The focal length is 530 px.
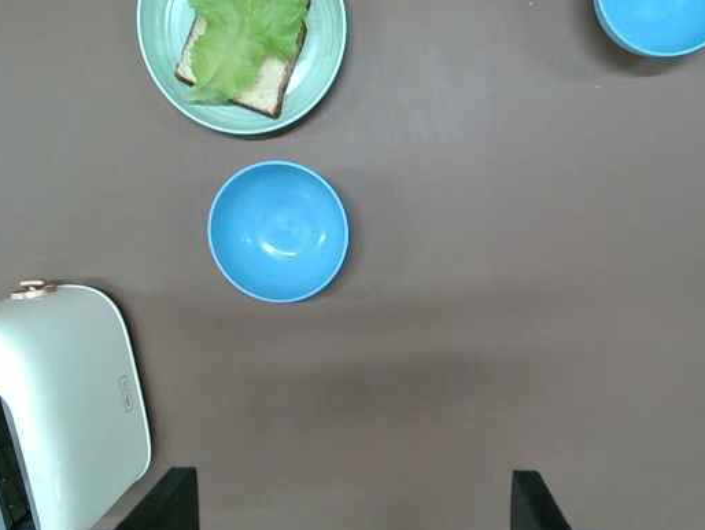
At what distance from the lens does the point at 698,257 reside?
533mm

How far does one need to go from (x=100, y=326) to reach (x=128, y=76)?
0.835 ft

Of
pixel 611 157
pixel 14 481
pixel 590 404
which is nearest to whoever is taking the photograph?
pixel 14 481

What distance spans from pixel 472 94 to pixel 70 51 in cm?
40.9

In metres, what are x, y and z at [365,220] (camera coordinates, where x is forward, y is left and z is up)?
(0.560, -0.014, 0.046)

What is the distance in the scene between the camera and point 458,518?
0.60m

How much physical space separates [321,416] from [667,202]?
43.6cm

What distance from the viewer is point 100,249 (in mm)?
589

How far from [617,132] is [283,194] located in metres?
0.35

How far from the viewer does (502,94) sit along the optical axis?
52.9 centimetres

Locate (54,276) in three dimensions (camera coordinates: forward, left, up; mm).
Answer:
(599, 323, -13)

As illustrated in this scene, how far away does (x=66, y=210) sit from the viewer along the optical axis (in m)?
0.59

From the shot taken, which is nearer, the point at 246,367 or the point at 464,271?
the point at 464,271

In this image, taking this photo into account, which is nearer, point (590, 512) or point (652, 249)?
point (652, 249)

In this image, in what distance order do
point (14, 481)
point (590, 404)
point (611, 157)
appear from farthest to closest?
point (590, 404)
point (611, 157)
point (14, 481)

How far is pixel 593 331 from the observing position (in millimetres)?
555

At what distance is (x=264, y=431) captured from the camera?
604mm

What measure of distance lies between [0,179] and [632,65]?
66.3 centimetres

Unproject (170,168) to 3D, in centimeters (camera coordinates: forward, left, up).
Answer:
(57.0, 18.8, 10.0)

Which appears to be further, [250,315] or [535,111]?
[250,315]

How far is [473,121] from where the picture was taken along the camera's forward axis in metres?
0.54

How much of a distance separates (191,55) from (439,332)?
0.37 m

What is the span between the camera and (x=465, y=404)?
57.9 cm
